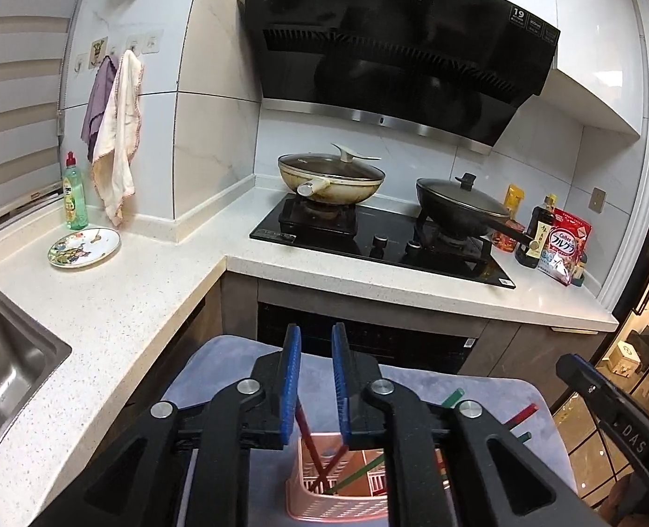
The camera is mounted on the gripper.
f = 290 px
When the point at (319, 166) and the point at (369, 363) are compared by distance to the camera, the closer is the point at (369, 363).
Looking through the camera, the point at (499, 338) is about 68 centimeters away.
The distance from the point at (319, 166) to the point at (369, 363) is 71 centimeters.
